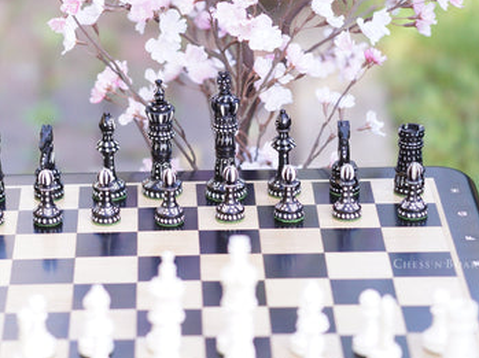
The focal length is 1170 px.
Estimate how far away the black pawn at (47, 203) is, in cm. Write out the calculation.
Endpoints: (47, 169), (47, 230)
Actual size ≈ 11.3 cm
Apparent size = 230 - 169 = 61 px
Depth = focal length · actual size / apparent size = 1170 · 11.3 / 61 = 216.7 cm
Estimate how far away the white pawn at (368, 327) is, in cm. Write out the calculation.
Endpoints: (373, 289), (363, 357)
Actual size ≈ 10.7 cm
Apparent size = √((373 - 363)² + (357 - 289)²) = 69 px
Depth = focal length · actual size / apparent size = 1170 · 10.7 / 69 = 181.4 cm
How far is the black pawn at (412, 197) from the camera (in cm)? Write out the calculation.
Endpoints: (412, 162), (412, 224)
Actual size ≈ 11.4 cm
Apparent size = 224 - 162 = 62 px
Depth = focal length · actual size / apparent size = 1170 · 11.4 / 62 = 215.1 cm
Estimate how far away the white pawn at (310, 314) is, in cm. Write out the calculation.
Endpoints: (316, 282), (300, 357)
Actual size ≈ 11.8 cm
Apparent size = √((316 - 300)² + (357 - 282)²) = 77 px
Depth = focal length · actual size / apparent size = 1170 · 11.8 / 77 = 179.3 cm
